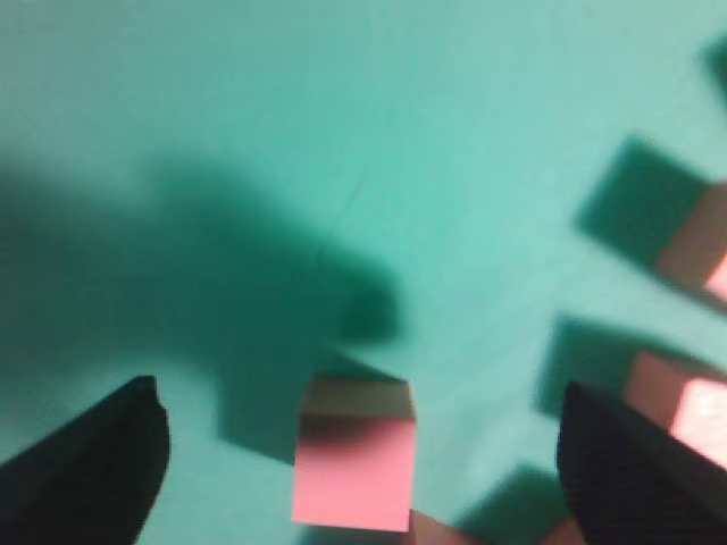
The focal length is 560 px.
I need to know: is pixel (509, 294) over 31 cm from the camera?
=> No.
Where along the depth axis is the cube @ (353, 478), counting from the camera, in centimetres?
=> 13.1 cm.
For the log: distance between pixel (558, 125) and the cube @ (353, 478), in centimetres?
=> 11.2 cm.
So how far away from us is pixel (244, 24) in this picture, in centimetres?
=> 16.3 cm.
